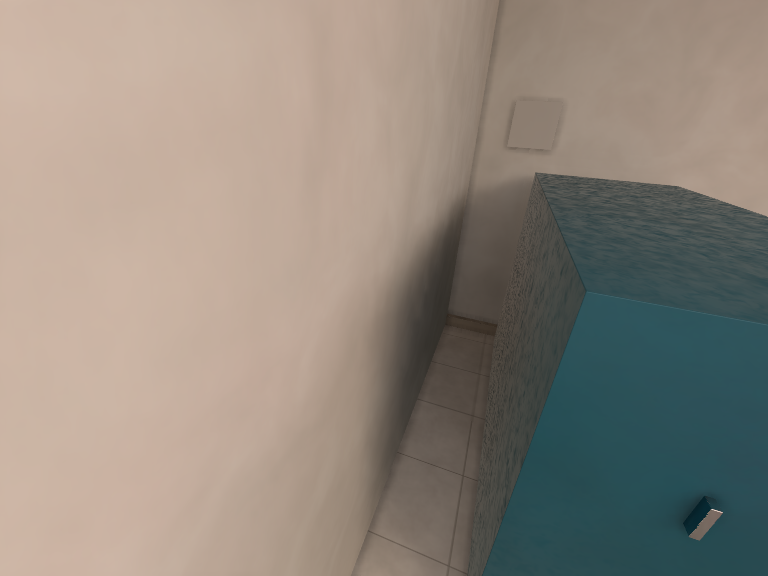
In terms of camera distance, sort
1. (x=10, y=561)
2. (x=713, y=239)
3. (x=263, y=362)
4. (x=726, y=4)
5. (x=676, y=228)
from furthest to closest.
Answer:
(x=726, y=4) → (x=676, y=228) → (x=713, y=239) → (x=263, y=362) → (x=10, y=561)

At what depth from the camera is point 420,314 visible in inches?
68.22

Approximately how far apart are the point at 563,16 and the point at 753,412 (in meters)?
2.483

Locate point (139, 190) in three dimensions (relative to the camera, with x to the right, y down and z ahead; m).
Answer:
(-0.202, -0.080, 0.275)

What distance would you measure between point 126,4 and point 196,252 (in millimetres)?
196

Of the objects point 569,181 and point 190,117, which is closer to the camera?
point 190,117

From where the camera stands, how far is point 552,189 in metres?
1.713

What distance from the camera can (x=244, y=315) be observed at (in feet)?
1.413

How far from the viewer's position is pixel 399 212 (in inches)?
39.29

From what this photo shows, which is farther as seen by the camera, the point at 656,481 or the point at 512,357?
the point at 512,357

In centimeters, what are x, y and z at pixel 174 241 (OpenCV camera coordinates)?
(-19.8, -4.4, 31.5)

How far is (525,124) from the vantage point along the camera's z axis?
236.6 cm

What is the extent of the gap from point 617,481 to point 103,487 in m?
0.938

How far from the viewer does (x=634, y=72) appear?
2088 millimetres

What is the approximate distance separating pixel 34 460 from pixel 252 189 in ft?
0.999

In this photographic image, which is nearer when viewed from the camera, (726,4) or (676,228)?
(676,228)

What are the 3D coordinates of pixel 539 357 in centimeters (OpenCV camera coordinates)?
(41.9, 18.7, 90.1)

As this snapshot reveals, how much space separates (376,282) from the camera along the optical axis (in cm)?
92.4

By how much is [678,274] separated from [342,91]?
2.564 feet

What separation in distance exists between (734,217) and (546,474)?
4.400 ft

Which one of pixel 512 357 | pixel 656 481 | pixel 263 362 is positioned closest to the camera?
pixel 263 362

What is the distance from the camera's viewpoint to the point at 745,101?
1974 mm

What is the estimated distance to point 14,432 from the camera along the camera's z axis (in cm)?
23.0
